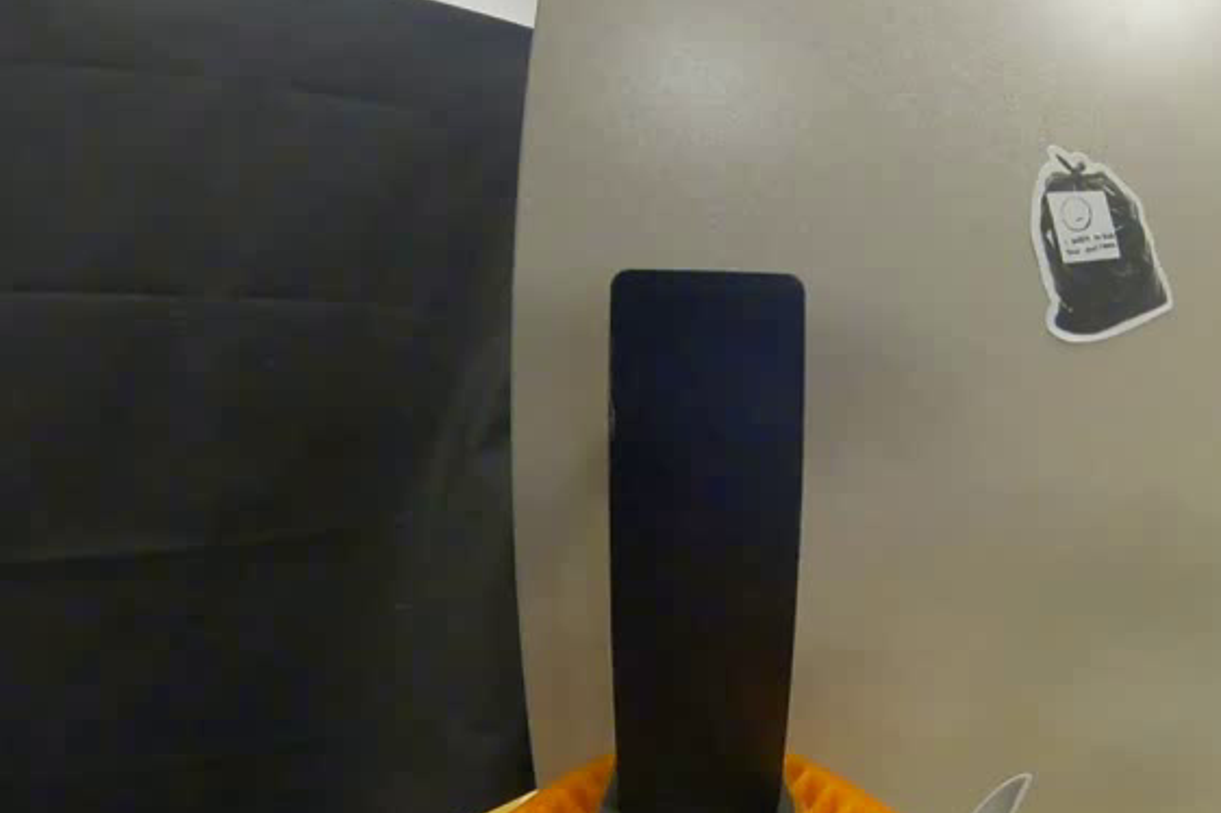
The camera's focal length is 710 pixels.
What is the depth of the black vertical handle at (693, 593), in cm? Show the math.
Physical span ~ 3.2 cm
Opposite edges: (611, 593), (796, 593)
Apparent span = 796 - 611 = 185 px
Distance = focal length * physical span / apparent span = 710 * 3.2 / 185 = 12.3 cm
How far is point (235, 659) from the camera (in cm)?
83.2
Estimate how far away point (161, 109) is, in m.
0.675
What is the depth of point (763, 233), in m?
0.153
